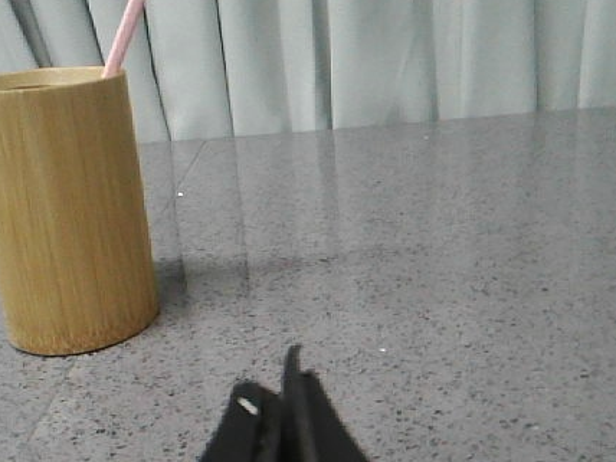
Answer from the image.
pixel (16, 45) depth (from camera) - 28 inches
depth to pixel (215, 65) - 29 inches
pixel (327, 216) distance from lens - 20 inches
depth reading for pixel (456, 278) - 16 inches
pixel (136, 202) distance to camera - 14 inches
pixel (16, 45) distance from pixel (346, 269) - 19 inches
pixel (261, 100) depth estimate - 30 inches
